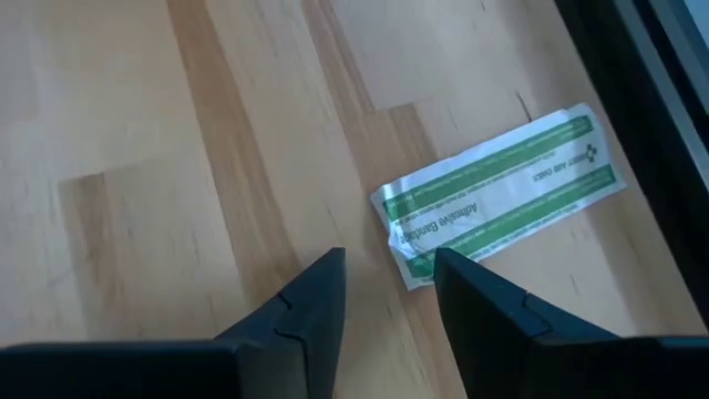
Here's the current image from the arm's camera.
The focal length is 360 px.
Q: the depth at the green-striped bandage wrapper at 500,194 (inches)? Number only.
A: 4.6
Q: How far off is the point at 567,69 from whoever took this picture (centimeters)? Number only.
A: 12.9
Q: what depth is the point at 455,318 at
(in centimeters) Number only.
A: 8.8
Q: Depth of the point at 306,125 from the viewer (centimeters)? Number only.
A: 11.3
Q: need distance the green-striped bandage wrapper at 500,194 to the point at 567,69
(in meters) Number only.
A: 0.056
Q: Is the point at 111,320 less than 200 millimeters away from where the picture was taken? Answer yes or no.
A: Yes.
